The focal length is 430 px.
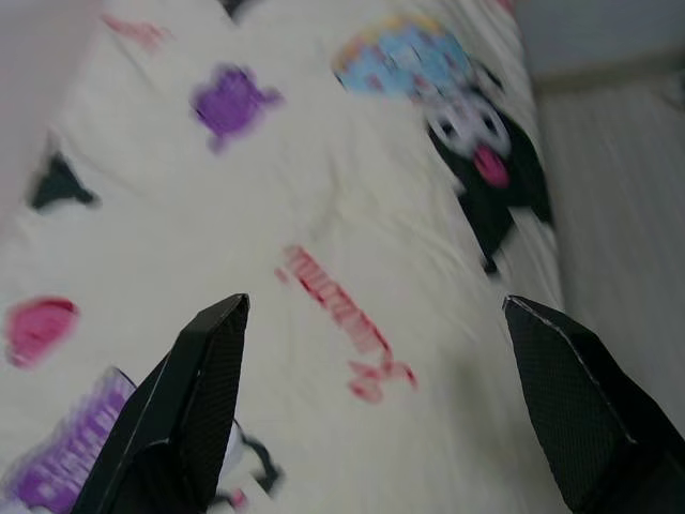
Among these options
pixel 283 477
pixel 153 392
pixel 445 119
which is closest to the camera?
pixel 153 392

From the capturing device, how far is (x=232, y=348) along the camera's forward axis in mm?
95

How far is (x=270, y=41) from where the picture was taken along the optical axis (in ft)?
1.727

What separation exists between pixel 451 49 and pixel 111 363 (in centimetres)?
45.2

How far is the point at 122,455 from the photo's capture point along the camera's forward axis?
6.3cm

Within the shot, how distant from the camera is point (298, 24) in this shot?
1.740ft

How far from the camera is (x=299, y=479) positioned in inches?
11.39

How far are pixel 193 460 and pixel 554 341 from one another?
71 millimetres

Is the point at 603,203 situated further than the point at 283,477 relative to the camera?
Yes

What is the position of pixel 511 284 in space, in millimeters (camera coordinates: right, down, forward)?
(134, 24, 341)

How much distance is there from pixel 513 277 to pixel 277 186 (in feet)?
0.738

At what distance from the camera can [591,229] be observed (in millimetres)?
854

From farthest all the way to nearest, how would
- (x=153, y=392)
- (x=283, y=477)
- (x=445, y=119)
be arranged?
1. (x=445, y=119)
2. (x=283, y=477)
3. (x=153, y=392)

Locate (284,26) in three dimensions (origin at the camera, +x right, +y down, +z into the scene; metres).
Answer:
(-0.069, -0.280, 0.535)

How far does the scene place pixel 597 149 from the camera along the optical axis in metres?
0.913

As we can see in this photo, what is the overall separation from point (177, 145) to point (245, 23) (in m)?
0.204

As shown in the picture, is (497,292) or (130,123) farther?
(130,123)

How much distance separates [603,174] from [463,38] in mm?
572

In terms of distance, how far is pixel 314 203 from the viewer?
39.6 centimetres

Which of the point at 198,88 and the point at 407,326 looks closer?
the point at 407,326

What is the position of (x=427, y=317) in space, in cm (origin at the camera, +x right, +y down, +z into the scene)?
(6.5, 4.8, 32.8)

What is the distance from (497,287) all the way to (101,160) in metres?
0.455

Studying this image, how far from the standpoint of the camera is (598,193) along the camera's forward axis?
87.5 centimetres
